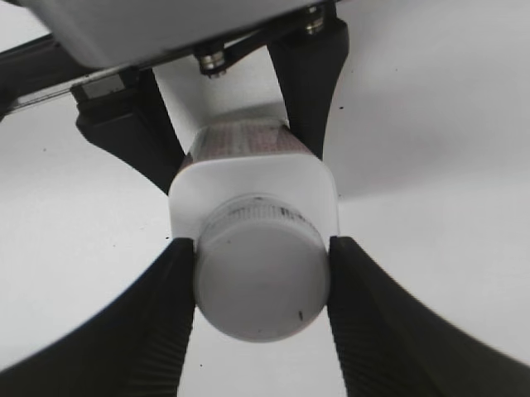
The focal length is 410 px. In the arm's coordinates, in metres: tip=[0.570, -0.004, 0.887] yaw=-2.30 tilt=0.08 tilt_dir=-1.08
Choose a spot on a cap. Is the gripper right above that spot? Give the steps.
Cap: pixel (261, 284)
Spot straight below the gripper: (262, 268)
Offset right in the picture ≈ -0.001 m
Offset up in the picture ≈ 0.001 m
Picture right, in the arm's axes = (cos(yaw), sin(yaw)) = (cos(-2.30), sin(-2.30)) = (-0.666, -0.746)
Picture up, in the arm's axes = (-sin(yaw), cos(yaw)) = (0.746, -0.666)
Move = offset right · picture right + offset up · picture up = -0.001 · (-0.666, -0.746) + 0.001 · (0.746, -0.666) = (0.001, 0.000) m
New position = tip + move = (0.570, -0.004) + (0.001, 0.000) = (0.571, -0.004) m
Length of the move = √(0.001² + 0.000²) = 0.001 m
Lined up (within 0.02 m)? 0.001 < 0.02, so yes
